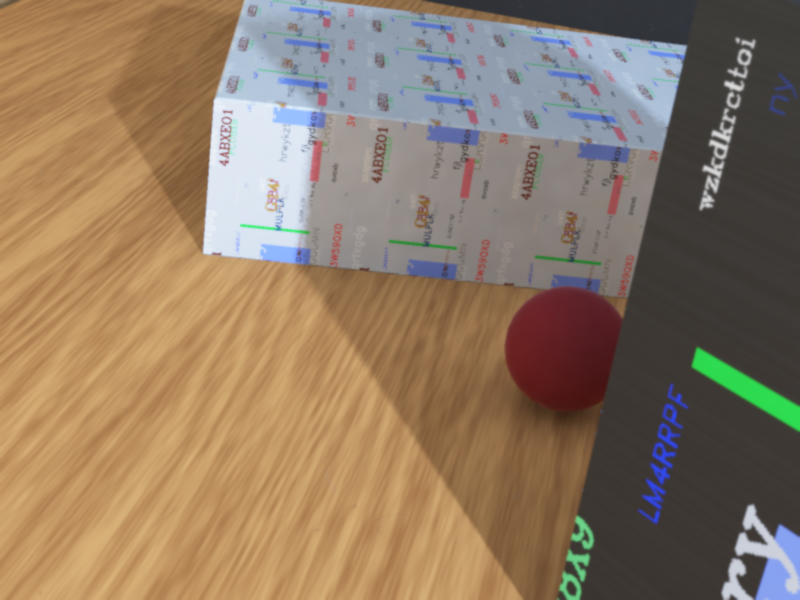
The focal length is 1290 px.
Which object, the box at pixel x=436, y=146 or the ball at pixel x=563, y=347, has more distance to the camera?
The box
Judging from the image, how far is the box at pixel x=436, y=146 from the spot at x=325, y=335?
8 cm
Which is closer to where the photo was taken from, the spot at x=522, y=67 or the spot at x=565, y=447?
The spot at x=565, y=447
Roughly how far is the spot at x=249, y=374 from the ball at pixel x=563, y=347 in the actual scene?
10 cm
At what distance from the camera does the spot at x=619, y=170 appear?
48 cm
